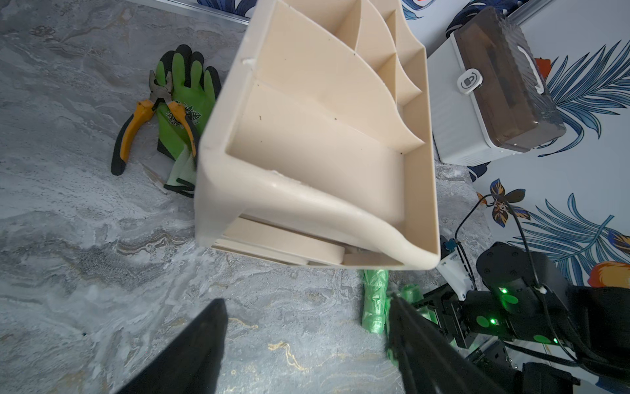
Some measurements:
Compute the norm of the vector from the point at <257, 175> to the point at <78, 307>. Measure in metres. 0.314 m.
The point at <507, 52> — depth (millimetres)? 510 mm.
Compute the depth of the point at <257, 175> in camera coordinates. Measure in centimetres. 7.8 cm.
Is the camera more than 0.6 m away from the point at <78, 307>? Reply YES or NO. NO.
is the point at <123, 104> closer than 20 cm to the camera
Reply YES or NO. NO.
